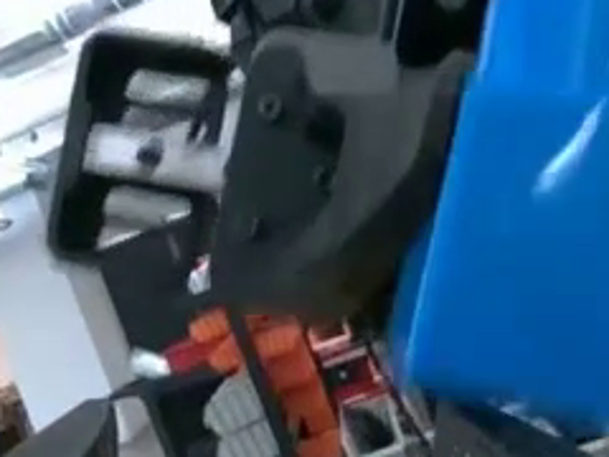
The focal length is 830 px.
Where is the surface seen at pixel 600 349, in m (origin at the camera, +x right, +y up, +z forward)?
(0.035, -0.015, 0.103)

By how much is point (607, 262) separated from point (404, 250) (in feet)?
0.120

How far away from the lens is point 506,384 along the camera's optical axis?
10.4 centimetres

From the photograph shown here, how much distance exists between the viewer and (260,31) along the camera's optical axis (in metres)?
0.284

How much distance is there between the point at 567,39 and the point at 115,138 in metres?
0.113

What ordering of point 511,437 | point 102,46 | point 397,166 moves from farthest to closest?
point 102,46
point 397,166
point 511,437

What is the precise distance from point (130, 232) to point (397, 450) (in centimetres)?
207.0

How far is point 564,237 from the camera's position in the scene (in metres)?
0.104

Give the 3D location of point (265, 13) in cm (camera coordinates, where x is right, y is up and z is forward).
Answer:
(-1.4, 7.2, 28.2)

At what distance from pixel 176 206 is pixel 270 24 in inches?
4.14

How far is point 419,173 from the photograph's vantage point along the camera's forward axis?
12.0 centimetres

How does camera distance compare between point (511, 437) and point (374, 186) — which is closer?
point (511, 437)

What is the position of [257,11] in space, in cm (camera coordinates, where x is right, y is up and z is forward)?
(-1.7, 7.4, 28.5)

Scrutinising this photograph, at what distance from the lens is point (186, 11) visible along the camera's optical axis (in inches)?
166.48

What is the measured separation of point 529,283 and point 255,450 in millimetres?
2693

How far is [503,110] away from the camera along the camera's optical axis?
4.18 inches

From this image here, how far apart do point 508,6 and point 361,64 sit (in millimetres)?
60

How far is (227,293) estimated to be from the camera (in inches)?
6.73

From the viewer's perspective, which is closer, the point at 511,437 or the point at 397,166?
the point at 511,437

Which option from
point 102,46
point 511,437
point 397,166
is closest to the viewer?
point 511,437

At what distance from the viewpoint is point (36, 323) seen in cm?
474.1

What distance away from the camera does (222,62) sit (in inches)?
7.88

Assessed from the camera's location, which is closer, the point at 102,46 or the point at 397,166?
the point at 397,166
